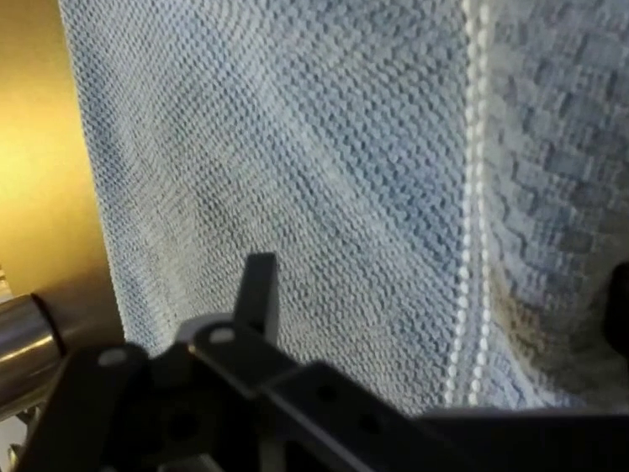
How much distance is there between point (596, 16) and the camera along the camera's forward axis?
0.122 m

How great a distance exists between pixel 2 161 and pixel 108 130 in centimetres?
35.3

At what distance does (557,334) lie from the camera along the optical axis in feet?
0.516

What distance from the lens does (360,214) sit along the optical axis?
21.0 cm

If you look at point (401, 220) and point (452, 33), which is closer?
point (452, 33)

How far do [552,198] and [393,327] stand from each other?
9.2 cm

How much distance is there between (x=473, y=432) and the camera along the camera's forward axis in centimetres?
9.3

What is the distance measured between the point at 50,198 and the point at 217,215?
0.313m

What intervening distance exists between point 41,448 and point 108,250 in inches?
13.10

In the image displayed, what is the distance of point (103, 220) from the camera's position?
39.5 centimetres

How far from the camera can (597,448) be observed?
90 mm

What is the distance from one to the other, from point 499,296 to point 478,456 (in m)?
0.081

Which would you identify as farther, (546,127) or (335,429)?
(546,127)

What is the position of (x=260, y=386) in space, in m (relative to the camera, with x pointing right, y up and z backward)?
(-0.008, -0.024, -0.098)

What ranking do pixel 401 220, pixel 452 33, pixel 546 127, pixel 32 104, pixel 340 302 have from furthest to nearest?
pixel 32 104
pixel 340 302
pixel 401 220
pixel 452 33
pixel 546 127

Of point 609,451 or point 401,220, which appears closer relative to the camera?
point 609,451

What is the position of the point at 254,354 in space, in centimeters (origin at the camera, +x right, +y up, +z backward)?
(-1.1, -2.1, -11.1)

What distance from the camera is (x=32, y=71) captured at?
465 mm

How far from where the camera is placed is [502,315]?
168 mm

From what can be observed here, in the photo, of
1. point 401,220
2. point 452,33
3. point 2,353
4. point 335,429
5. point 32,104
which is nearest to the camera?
point 335,429

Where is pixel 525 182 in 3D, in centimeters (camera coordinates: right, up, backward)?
(5.0, 1.3, -14.3)

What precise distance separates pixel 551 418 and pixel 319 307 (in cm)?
15.7

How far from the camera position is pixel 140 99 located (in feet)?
1.039
